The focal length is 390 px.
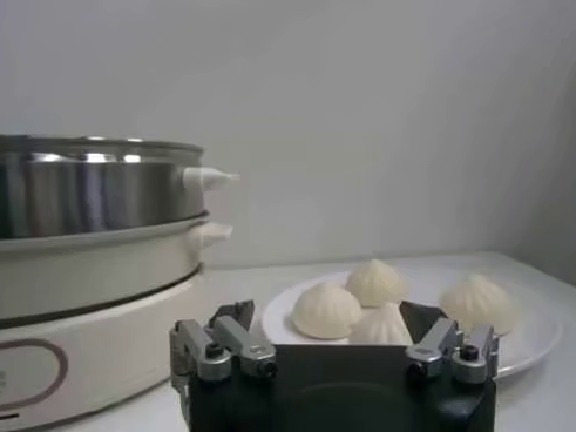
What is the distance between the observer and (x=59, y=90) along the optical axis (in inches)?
29.28

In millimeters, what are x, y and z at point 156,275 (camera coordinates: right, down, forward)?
(-111, 50, 336)

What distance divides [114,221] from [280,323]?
189mm

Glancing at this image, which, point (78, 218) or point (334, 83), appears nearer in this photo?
point (78, 218)

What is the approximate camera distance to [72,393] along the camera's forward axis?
29.2cm

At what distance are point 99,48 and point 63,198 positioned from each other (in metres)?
0.57

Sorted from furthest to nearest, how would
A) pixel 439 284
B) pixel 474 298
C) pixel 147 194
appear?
pixel 439 284, pixel 474 298, pixel 147 194

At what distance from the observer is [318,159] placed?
0.74 metres

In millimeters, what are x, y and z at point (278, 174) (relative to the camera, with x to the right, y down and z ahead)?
(-16, -78, 739)

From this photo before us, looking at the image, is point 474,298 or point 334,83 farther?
point 334,83

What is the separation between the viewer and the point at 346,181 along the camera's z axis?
2.436ft

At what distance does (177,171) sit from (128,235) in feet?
0.24

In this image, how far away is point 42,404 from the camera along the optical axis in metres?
0.28

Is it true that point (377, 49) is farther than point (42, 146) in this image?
Yes

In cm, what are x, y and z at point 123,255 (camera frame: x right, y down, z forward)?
(-12.8, 3.1, 31.1)

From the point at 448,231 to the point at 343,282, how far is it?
33.2cm

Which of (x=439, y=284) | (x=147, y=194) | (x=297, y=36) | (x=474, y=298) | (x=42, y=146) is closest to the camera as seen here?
(x=42, y=146)

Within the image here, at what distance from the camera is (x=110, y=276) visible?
305mm

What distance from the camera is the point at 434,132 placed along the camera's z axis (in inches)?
29.16

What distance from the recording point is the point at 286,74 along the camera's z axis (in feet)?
2.34

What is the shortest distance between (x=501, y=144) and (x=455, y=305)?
0.50 metres

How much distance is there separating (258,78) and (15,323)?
1.851 feet

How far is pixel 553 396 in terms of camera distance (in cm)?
27.8
